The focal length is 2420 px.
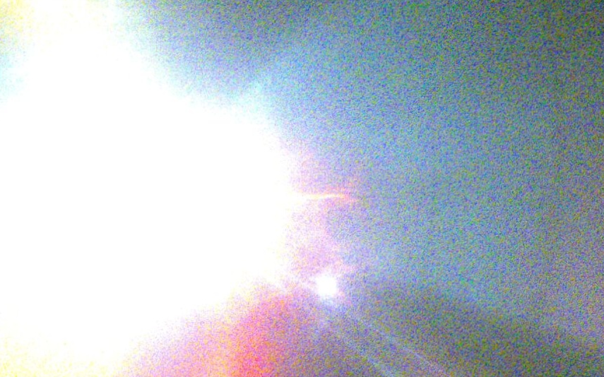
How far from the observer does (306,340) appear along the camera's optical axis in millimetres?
26738

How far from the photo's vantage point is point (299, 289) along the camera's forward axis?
26767 mm

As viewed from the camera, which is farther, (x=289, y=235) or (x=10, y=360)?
(x=289, y=235)

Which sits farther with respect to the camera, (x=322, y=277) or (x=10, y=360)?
(x=322, y=277)

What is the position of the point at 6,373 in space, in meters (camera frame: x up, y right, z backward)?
(-1.44, -2.33, -18.93)

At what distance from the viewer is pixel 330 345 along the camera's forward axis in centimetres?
2685

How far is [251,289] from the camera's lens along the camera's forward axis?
87.8 feet

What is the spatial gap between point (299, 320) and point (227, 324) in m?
0.82

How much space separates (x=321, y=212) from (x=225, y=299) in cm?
143

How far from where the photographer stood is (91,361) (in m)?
26.6

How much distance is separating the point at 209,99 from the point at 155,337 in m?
2.68

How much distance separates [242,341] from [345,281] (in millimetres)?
1317

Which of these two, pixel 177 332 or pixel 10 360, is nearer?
pixel 10 360

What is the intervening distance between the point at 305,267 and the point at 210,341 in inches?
52.3

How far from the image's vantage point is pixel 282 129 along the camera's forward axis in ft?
88.1

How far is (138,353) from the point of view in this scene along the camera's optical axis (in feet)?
87.5

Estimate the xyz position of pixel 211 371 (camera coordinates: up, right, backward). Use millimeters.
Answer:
(-2007, -998, -26648)

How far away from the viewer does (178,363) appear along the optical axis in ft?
87.4

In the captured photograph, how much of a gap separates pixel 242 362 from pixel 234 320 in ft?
1.54

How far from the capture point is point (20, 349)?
21766mm

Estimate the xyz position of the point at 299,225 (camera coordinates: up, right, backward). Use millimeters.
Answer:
(-407, -32, -26854)
